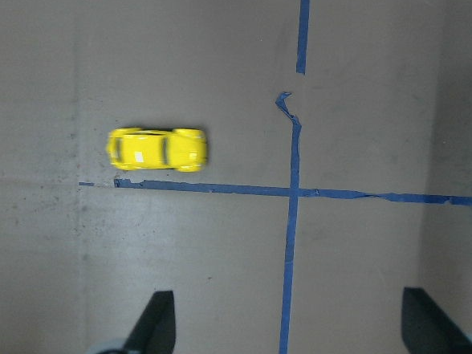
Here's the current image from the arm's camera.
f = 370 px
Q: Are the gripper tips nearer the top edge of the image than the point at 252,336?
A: Yep
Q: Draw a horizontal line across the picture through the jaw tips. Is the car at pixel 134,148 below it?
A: Nope
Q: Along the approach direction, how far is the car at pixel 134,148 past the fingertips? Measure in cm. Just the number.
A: 25.4
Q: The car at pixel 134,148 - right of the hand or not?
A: Nope
